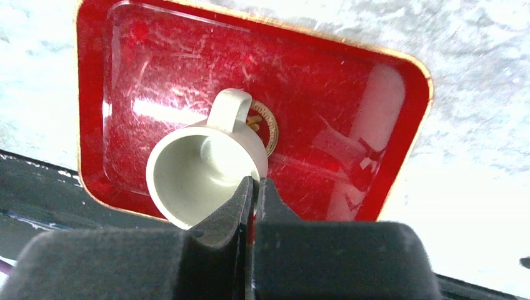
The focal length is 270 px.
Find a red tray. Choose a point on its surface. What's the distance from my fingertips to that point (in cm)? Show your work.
Where the fingertips would meet: pixel (259, 182), depth: about 14.9 cm
Red tray: pixel (166, 51), depth: about 19.5 cm
Ahead = object depth - fingertip depth = 19.5 - 14.9 = 4.6 cm
Right of the fingertips: about -6.9 cm
Down from the fingertips: about -8.9 cm
Distance = sqrt(ahead^2 + right^2 + down^2) = sqrt(4.6^2 + (-6.9)^2 + (-8.9)^2) = 12.2 cm
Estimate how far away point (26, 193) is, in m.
0.25
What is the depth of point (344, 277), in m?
0.03
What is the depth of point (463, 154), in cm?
20.9
